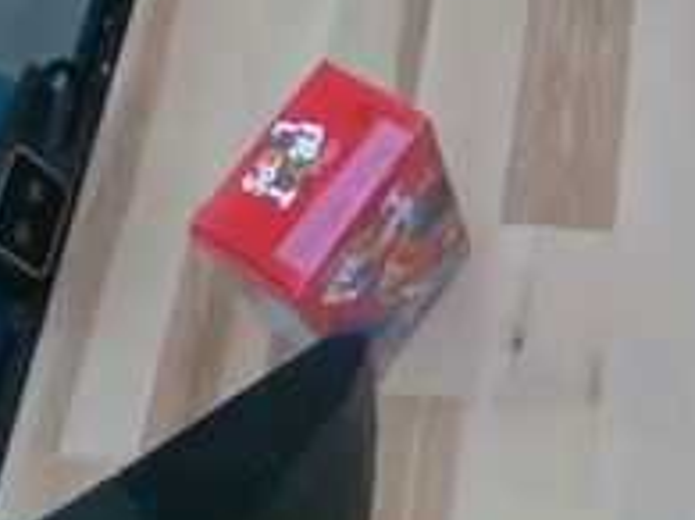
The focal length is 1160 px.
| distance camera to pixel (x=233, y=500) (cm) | 7.4 |
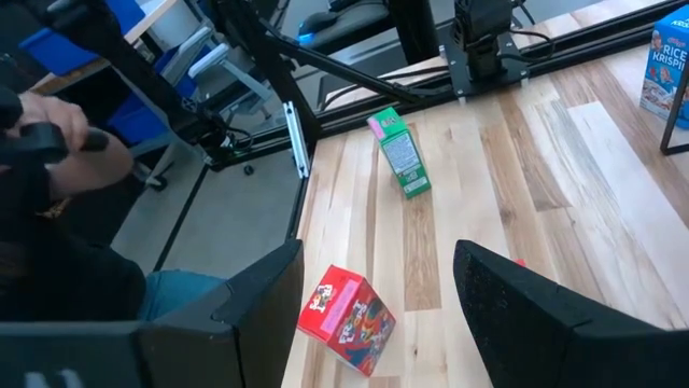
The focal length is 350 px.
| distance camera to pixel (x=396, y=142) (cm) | 47.9 |
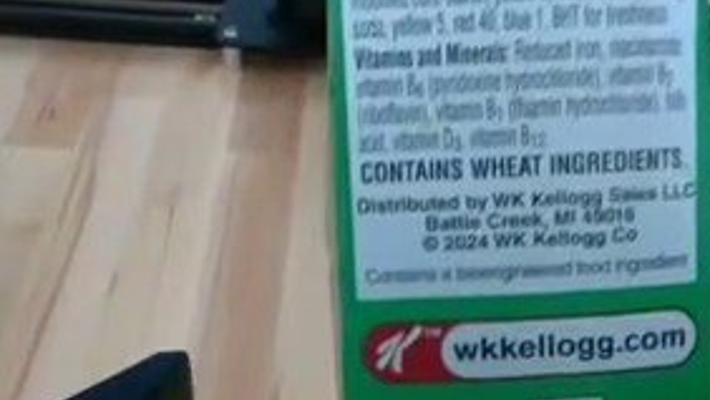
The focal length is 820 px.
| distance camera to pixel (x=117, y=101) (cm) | 52.9 |
